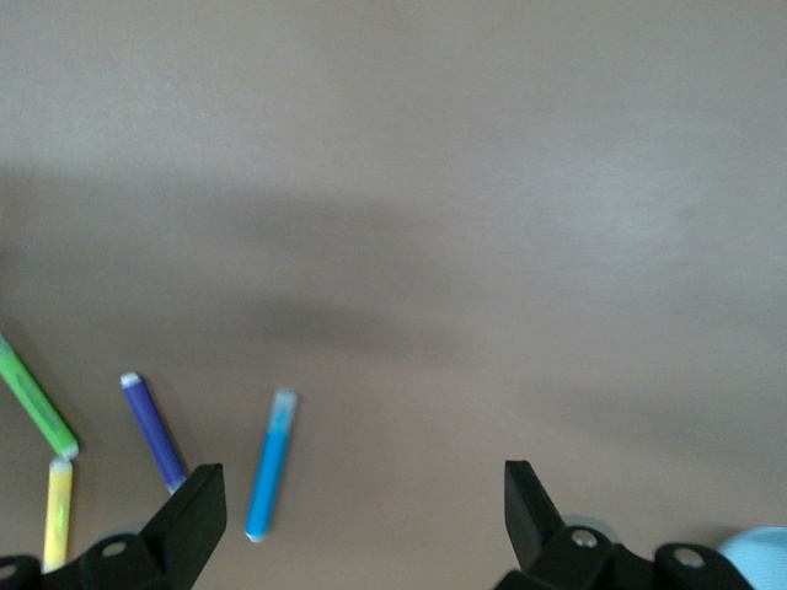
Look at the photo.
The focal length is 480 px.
> If the green pen at (55, 430) drifted to the right in the image and the blue marker at (285, 400) didn't move, would the two get closer horizontally?
yes
> Should a gripper that must stay clear of the blue marker at (285, 400) avoid moving left from the green pen at (55, 430), as seen by the camera?
no
